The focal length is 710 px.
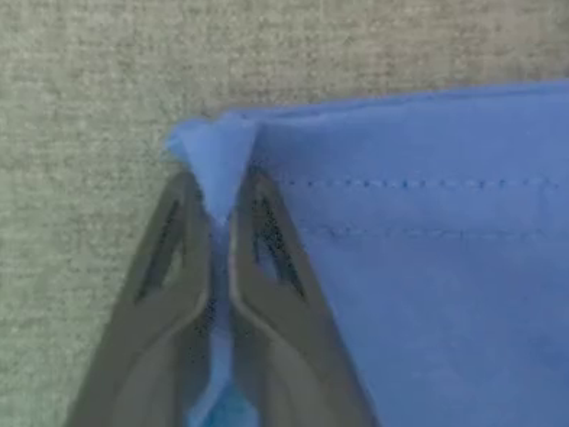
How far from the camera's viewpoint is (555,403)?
0.357 feet

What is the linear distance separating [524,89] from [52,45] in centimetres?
6.8

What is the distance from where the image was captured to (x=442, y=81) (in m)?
0.102

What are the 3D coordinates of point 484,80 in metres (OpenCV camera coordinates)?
(0.029, -0.020, 0.105)

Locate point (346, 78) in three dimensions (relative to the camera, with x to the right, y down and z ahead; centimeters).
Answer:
(0.9, -1.9, 10.0)

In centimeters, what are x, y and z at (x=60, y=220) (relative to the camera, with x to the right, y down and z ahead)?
(-3.1, 0.1, 9.8)

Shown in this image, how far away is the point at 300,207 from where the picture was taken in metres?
0.102

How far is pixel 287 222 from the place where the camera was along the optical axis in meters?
0.092

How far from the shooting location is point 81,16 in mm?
94

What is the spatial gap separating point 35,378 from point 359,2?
0.230ft

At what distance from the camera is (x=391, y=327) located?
10.5cm

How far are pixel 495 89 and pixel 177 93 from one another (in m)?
0.047

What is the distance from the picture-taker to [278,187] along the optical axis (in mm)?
99

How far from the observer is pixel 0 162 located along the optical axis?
0.096 metres

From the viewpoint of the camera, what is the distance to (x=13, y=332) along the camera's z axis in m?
0.099
